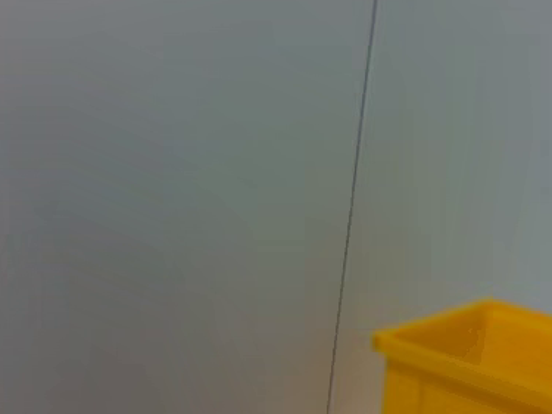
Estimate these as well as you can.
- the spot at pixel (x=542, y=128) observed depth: 29.0 in
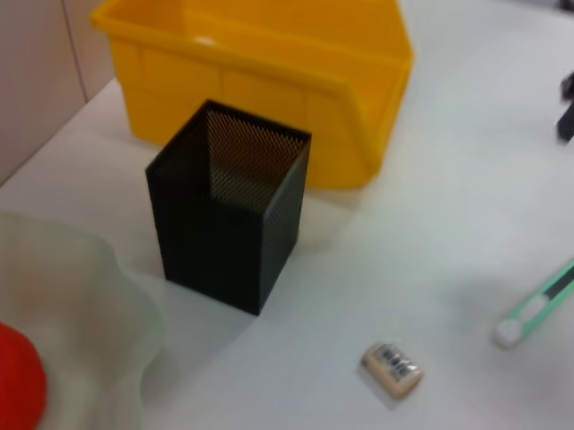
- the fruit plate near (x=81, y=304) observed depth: 13.3 in
